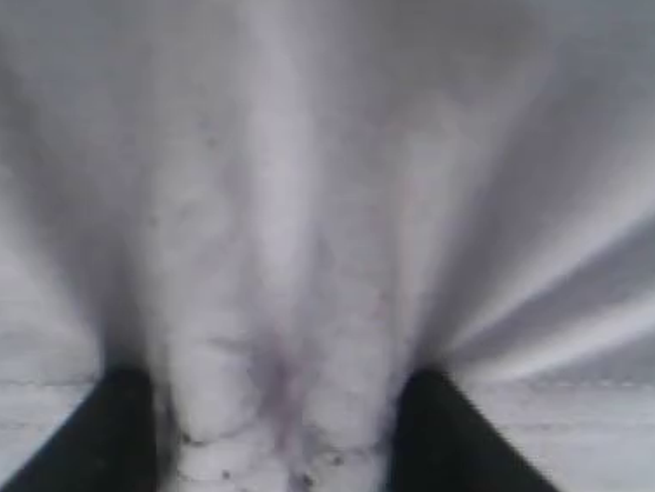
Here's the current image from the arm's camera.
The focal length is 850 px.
Along the camera's viewing axis, the spot at (2, 472) is 12 centimetres out.
The spot at (440, 261) sits 11 centimetres from the camera.
Between the spot at (158, 247) and the spot at (589, 325), the distance is 6 centimetres.
The spot at (346, 336) and the spot at (516, 35) are 4 centimetres apart.
The depth of the spot at (589, 325) is 12 centimetres.
The z-distance from the camera to the spot at (346, 336) is 11 centimetres.
The spot at (158, 247) has a depth from the camera of 10 centimetres.
